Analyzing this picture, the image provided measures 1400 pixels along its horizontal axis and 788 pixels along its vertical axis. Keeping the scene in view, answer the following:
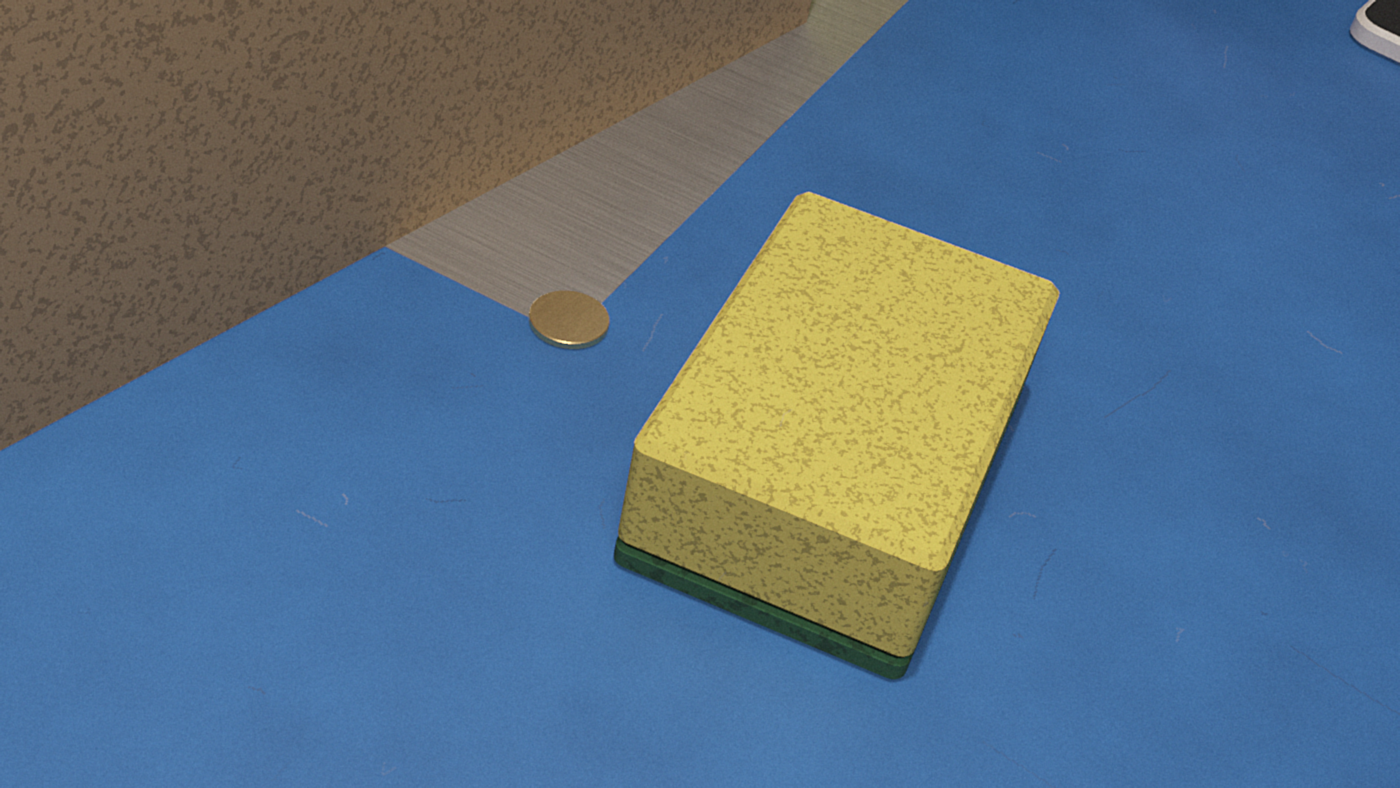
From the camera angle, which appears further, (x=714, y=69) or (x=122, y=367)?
(x=714, y=69)

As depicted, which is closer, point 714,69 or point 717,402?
point 717,402

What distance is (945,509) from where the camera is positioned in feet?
1.059

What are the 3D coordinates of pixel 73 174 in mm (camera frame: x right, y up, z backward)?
(-113, 40, -319)

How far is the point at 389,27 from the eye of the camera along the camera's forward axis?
14.39 inches

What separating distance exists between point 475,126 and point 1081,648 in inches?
7.09

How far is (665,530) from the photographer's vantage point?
334 mm

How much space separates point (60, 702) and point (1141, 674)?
20.2 cm

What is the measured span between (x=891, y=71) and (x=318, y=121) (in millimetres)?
192

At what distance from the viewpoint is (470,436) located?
0.366 m

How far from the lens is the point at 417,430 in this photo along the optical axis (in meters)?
0.365

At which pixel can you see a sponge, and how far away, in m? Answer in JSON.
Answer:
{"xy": [834, 432], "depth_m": 0.333}

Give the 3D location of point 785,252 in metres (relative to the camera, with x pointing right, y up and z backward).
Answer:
(0.018, 0.030, -0.372)

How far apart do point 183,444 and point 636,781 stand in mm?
116

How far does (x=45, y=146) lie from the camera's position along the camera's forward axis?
310 millimetres

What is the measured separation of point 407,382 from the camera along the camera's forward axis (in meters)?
0.375

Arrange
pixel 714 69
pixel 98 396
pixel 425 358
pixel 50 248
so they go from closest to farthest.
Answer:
pixel 50 248 → pixel 98 396 → pixel 425 358 → pixel 714 69

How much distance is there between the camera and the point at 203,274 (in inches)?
14.23
